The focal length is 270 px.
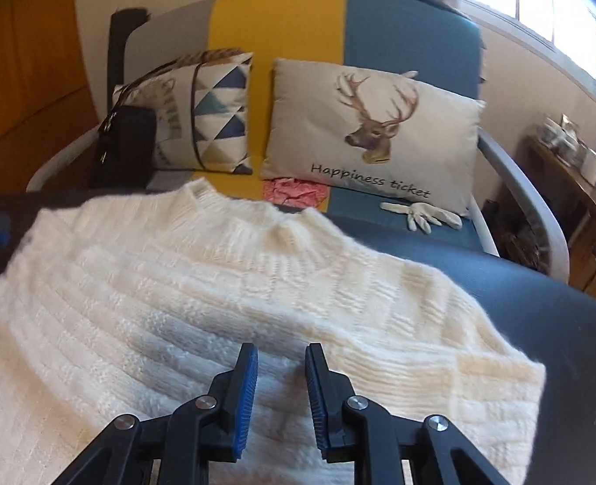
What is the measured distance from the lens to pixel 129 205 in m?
0.23

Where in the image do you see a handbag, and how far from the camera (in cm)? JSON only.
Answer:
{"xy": [125, 148], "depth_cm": 53.5}

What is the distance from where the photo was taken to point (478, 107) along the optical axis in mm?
481

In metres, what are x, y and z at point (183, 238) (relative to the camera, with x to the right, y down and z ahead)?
(-0.090, -0.005, 0.201)

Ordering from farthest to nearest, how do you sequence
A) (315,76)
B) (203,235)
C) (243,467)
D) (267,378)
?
(315,76) > (203,235) > (267,378) > (243,467)

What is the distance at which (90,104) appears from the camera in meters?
0.99

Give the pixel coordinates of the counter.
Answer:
(572, 367)

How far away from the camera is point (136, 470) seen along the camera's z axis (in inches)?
1.64

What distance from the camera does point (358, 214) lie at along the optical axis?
22.04 inches

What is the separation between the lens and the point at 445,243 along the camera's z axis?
235 mm

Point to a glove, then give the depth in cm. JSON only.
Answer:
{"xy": [423, 216], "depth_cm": 55.3}

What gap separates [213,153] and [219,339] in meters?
0.60

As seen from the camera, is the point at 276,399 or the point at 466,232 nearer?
the point at 276,399

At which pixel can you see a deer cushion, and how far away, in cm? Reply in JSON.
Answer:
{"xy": [370, 130], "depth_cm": 52.2}

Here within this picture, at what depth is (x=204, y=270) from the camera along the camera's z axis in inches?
7.04

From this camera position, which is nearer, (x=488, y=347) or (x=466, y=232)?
(x=488, y=347)

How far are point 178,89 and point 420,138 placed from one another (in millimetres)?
581

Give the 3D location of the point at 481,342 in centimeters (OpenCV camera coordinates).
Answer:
(12.3, 6.0, 13.9)

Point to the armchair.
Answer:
(396, 29)

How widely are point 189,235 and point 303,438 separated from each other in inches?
6.58

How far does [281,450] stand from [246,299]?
0.279ft

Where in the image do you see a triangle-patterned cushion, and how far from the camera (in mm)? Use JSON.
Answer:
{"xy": [217, 121], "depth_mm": 590}

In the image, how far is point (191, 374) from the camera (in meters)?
0.11
